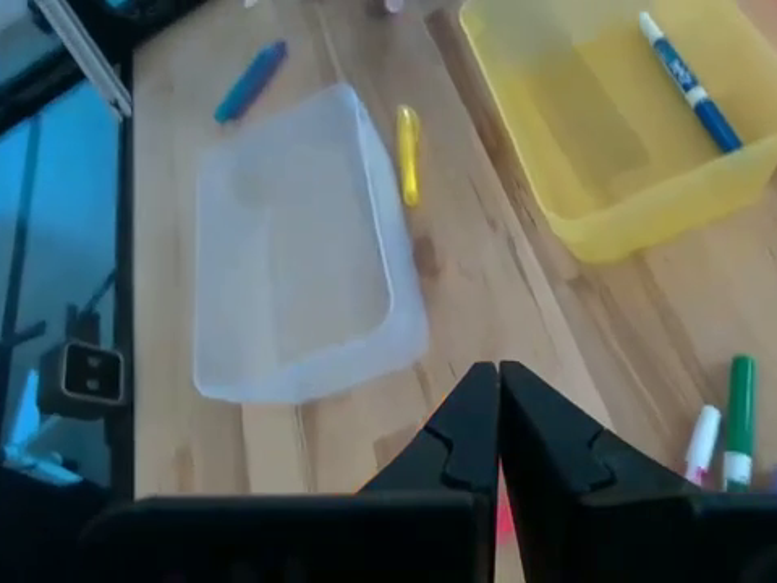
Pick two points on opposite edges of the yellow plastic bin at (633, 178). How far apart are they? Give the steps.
Real size: about 15.2 cm
Edges: (514, 143), (761, 37)
Size in the image = sqrt((761 - 514)^2 + (143 - 37)^2) = 269 px
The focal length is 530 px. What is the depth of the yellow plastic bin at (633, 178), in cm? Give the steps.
Depth = focal length * real size / size in the image = 530 * 15.2 / 269 = 29.9 cm
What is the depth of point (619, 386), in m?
0.273
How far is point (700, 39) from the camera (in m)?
0.303
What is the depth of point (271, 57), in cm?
48.9
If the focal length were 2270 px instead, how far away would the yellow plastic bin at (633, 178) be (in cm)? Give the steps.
Depth = focal length * real size / size in the image = 2270 * 15.2 / 269 = 128.3 cm
